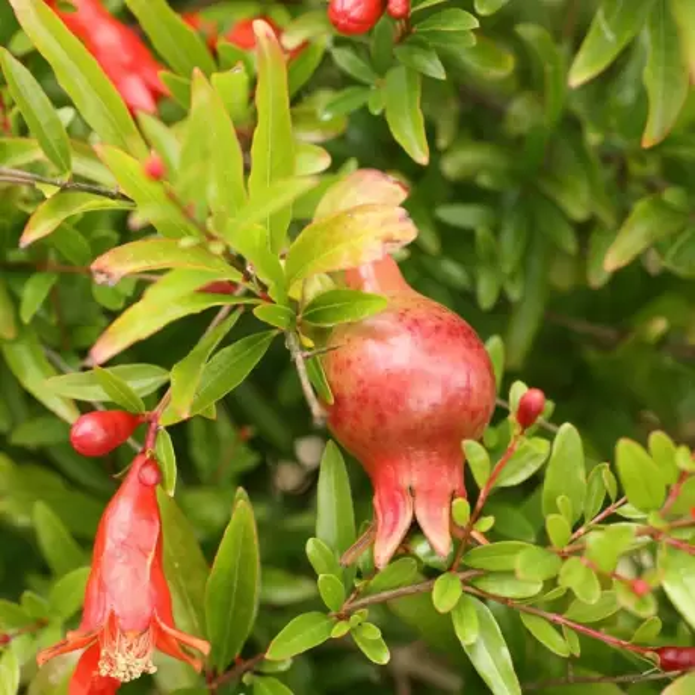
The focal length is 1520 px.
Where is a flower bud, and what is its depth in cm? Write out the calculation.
Position in the image: (101, 431)
Opposite edges: (71, 441), (142, 417)
Size in the image = sqrt((142 - 71)^2 + (441 - 417)^2) = 75 px
Real size: about 1.4 cm
Depth = focal length * real size / size in the image = 1520 * 1.4 / 75 = 28.4 cm
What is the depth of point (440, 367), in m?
0.270
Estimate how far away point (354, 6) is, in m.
0.297
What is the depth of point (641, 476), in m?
0.262
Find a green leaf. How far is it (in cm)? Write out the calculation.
Position in the image: (271, 130)
Opposite edges: (268, 24), (274, 251)
Size in the image = sqrt((274 - 268)^2 + (251 - 24)^2) = 227 px
Real size: about 4.1 cm
Depth = focal length * real size / size in the image = 1520 * 4.1 / 227 = 27.5 cm
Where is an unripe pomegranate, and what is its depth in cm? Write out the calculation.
Position in the image: (408, 405)
Opposite edges: (393, 260), (438, 553)
Size in the image = sqrt((438 - 393)^2 + (553 - 260)^2) = 296 px
Real size: about 5.4 cm
Depth = focal length * real size / size in the image = 1520 * 5.4 / 296 = 27.7 cm
